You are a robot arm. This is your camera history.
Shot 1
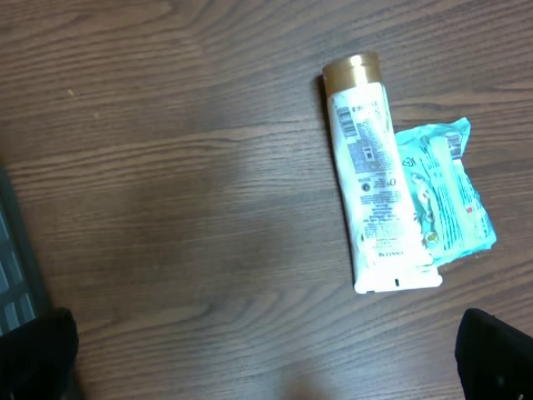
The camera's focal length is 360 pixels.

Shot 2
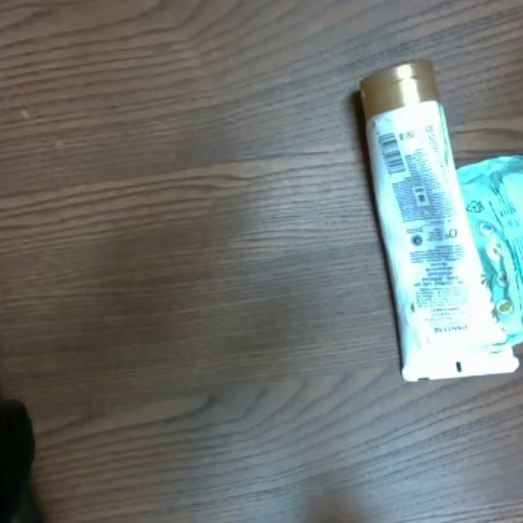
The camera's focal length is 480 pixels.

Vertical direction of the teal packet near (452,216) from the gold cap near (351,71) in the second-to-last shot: down
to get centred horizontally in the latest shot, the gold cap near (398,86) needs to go left.
